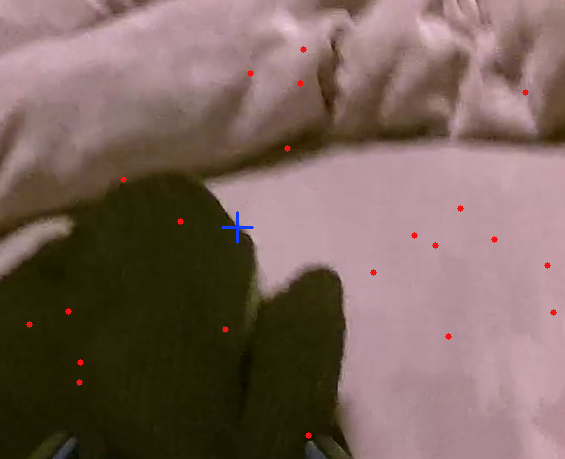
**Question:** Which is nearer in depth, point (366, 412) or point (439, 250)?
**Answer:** Point (366, 412).

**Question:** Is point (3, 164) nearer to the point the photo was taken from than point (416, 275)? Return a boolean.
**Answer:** False

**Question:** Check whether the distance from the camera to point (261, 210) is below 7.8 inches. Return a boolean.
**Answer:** False

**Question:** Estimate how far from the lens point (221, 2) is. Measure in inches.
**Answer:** 21.5 inches.

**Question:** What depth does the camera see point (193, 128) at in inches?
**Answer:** 20.1 inches.

